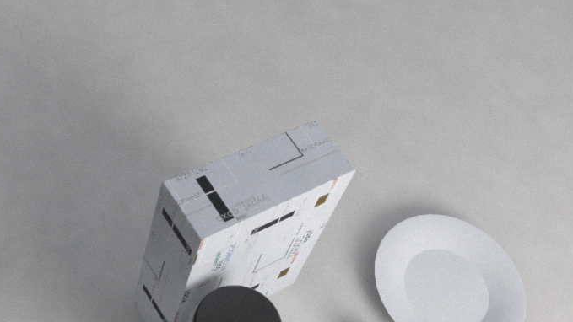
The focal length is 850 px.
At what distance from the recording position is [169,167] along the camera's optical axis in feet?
3.16

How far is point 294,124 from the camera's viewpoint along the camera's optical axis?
1.05 metres

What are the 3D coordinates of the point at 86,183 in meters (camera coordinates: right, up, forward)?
(-0.217, -0.024, 0.923)

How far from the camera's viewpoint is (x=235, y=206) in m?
0.69

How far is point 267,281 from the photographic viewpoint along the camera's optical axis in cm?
85.3

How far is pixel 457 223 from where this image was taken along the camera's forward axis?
1.00 m

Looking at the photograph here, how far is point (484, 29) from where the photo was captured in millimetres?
1248

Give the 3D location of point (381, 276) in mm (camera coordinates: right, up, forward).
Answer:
(105, -127, 931)

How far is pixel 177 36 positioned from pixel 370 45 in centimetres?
26.8

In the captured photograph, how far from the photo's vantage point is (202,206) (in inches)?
26.87

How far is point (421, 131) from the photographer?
109.5cm

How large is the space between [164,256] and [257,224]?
94mm

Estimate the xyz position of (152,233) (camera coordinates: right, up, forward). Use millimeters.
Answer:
(-118, -64, 745)

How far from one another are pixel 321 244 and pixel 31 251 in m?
0.31

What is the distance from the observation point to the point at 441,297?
0.95m
